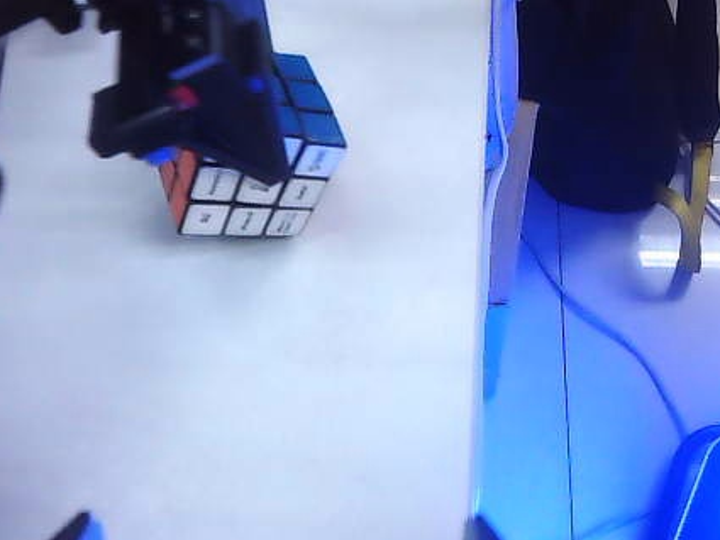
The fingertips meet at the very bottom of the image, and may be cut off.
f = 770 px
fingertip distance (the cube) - 9 inches.
